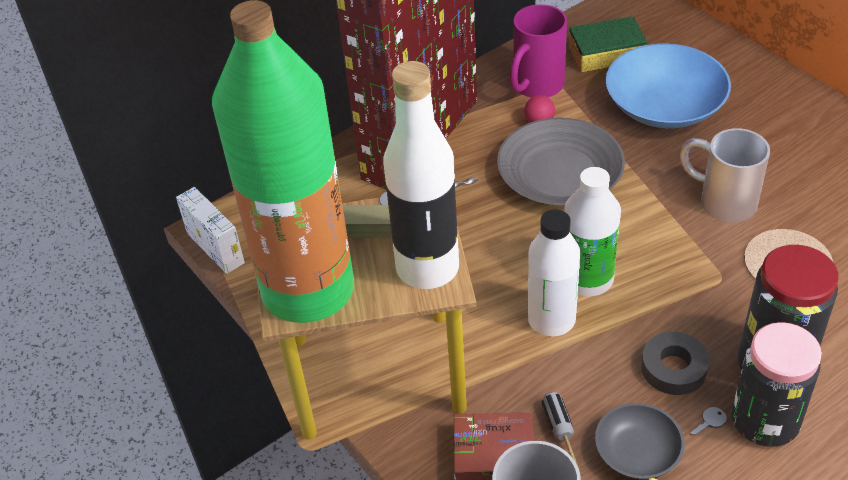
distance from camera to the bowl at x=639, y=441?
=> Depth: 1.14 metres.
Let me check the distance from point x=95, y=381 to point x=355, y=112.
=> That's roughly 1.30 metres.
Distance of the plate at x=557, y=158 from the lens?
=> 1.42 metres or so.
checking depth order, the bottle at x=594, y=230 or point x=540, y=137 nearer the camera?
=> The bottle at x=594, y=230.
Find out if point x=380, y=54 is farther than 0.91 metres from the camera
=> Yes.
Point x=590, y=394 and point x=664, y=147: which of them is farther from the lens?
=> The more distant is point x=664, y=147.
